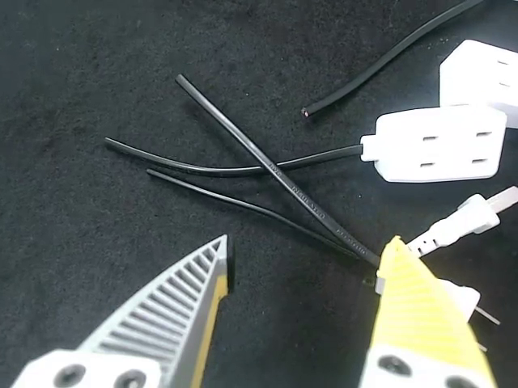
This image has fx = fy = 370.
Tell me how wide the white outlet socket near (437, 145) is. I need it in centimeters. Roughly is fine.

3 centimeters.

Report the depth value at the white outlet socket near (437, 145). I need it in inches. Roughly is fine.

6 inches.

